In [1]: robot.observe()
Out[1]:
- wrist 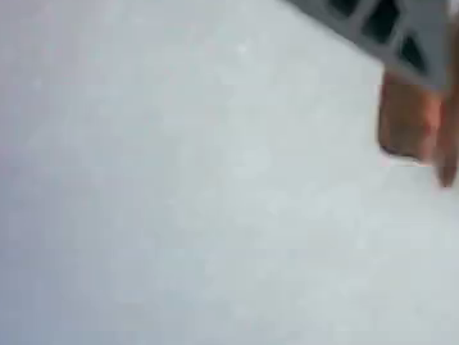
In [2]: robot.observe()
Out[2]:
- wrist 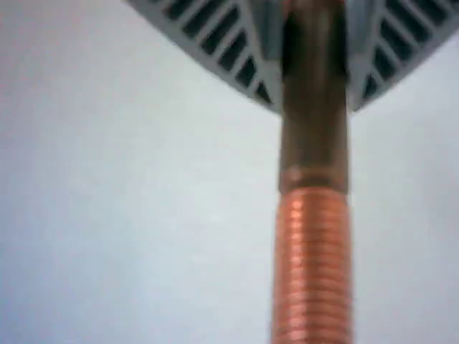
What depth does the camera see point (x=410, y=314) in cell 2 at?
Approximately 0.239 m
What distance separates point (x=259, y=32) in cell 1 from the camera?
Approximately 0.162 m
